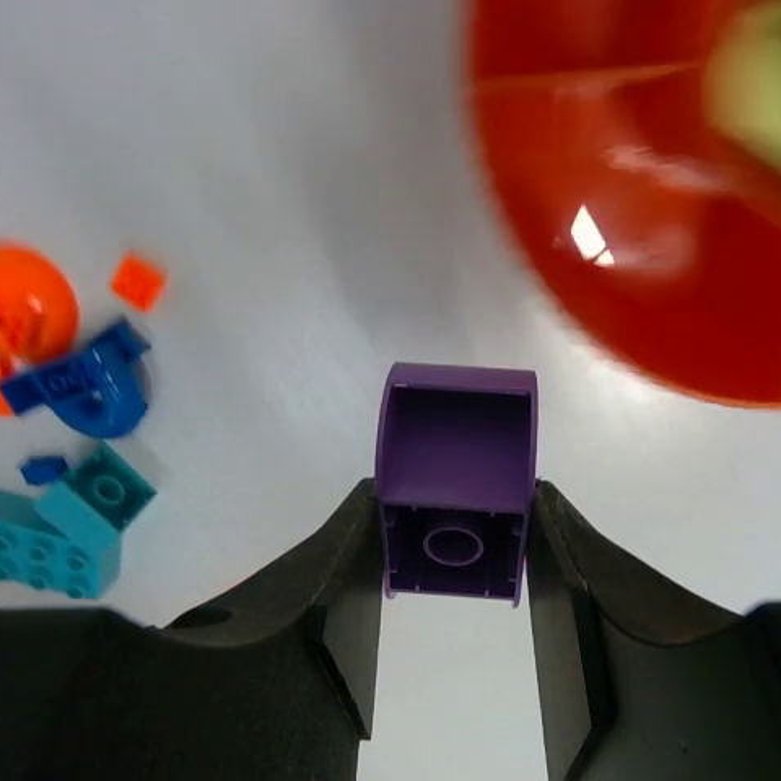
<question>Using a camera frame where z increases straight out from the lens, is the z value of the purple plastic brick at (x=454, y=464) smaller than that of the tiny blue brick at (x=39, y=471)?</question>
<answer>yes</answer>
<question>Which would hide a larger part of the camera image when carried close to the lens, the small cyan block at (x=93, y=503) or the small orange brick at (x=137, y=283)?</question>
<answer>the small cyan block</answer>
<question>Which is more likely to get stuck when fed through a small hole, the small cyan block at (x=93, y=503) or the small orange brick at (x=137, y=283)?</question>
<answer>the small cyan block</answer>
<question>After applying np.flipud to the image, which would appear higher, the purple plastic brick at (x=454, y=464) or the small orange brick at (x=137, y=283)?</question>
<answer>the purple plastic brick</answer>
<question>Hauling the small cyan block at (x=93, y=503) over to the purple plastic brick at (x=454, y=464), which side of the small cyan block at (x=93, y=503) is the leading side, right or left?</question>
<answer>right</answer>
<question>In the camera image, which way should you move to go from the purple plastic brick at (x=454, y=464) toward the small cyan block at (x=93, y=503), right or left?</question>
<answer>left</answer>
